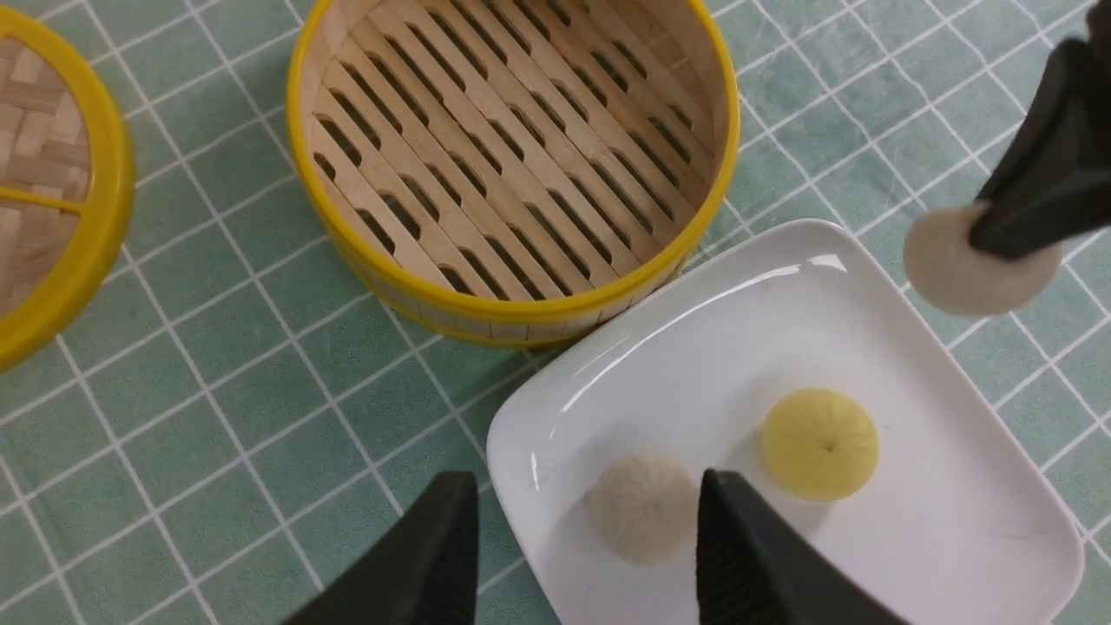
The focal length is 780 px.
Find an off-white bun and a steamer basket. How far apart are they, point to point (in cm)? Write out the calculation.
Off-white bun: at (642, 500), depth ≈ 35.8 cm
Steamer basket: at (515, 127), depth ≈ 42.4 cm
Gap in the image plane ≈ 19.7 cm
Depth gap = 42.4 − 35.8 = 6.6 cm
Total distance = √(gap in the image plane² + depth gap²) = √(19.7² + 6.6²) = 20.8 cm
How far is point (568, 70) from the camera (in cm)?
43.6
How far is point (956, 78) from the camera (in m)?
0.48
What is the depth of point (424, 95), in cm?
42.5
